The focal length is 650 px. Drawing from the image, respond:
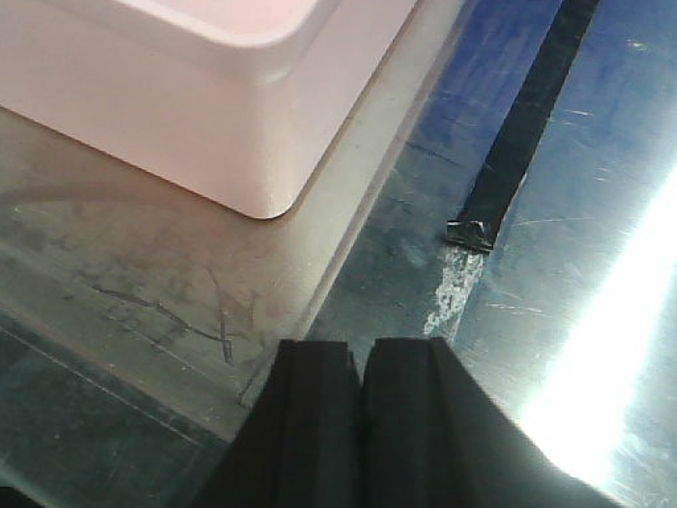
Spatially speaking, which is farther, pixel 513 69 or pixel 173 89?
pixel 513 69

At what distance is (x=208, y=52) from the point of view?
159 mm

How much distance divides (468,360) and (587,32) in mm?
175

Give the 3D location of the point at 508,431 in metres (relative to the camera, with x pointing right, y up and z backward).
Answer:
(0.022, -0.023, -0.085)

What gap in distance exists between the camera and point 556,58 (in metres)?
0.288

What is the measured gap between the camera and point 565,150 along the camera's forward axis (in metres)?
0.262

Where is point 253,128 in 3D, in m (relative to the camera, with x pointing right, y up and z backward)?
(-0.025, 0.036, -0.187)

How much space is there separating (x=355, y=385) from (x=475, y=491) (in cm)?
2.9

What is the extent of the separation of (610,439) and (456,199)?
0.323ft

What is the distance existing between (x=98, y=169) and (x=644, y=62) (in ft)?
0.782

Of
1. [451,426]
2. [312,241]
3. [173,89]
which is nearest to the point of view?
[451,426]

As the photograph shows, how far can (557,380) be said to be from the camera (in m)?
0.216

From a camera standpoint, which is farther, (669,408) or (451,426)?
(669,408)

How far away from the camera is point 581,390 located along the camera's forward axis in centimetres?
21.4

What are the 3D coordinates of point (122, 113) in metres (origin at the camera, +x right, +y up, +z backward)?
(-0.071, 0.046, -0.215)

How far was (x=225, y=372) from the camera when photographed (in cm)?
22.1

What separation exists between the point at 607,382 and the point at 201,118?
15.5 centimetres

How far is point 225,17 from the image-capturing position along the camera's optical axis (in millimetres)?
292

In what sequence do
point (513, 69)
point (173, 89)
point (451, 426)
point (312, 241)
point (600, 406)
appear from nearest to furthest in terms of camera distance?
point (451, 426) → point (173, 89) → point (600, 406) → point (312, 241) → point (513, 69)

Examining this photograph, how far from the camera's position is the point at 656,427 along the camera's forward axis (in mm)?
210

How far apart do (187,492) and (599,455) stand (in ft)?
0.413

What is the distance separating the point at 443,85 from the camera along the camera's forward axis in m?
0.279

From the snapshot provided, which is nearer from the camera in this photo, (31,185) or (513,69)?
(31,185)
